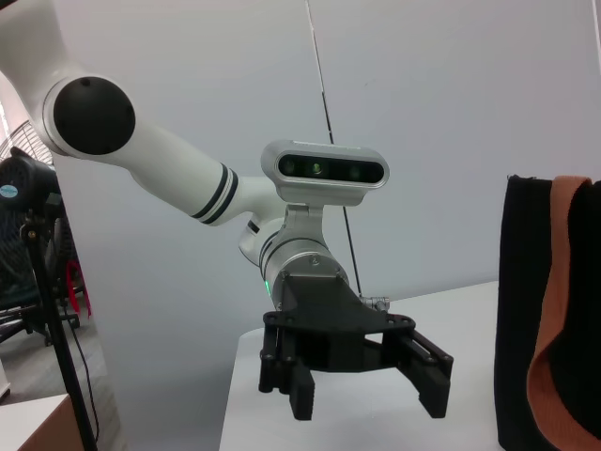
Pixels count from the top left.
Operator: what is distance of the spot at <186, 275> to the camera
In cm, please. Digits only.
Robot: 84.4
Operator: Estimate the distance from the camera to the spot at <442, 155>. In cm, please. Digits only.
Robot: 82.9
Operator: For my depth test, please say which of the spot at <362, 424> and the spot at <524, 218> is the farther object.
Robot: spot at <362, 424>
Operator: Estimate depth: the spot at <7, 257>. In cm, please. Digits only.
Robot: 254.1
